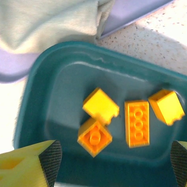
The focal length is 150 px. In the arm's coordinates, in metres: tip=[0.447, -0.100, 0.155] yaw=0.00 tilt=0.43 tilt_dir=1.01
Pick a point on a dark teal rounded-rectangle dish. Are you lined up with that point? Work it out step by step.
Dark teal rounded-rectangle dish: at (37, 97)
Spot straight below the gripper: (96, 109)
Gap right in the picture ≈ -0.070 m
Gap up in the picture ≈ 0.018 m
Picture right, in the arm's axes = (cos(yaw), sin(yaw)) = (cos(0.00), sin(0.00)) = (1.000, 0.000)
Picture up, in the arm's axes = (-sin(yaw), cos(yaw)) = (0.000, 1.000)
Move = gap right · picture right + gap up · picture up = -0.070 · (1.000, 0.000) + 0.018 · (0.000, 1.000) = (-0.070, 0.018) m
Goal = tip + move = (0.447, -0.100) + (-0.070, 0.018) = (0.377, -0.082) m
Distance to move = √((-0.070)² + 0.018²) = 0.072 m
Lined up (within 0.02 m)? 0.072 ≥ 0.02, so no
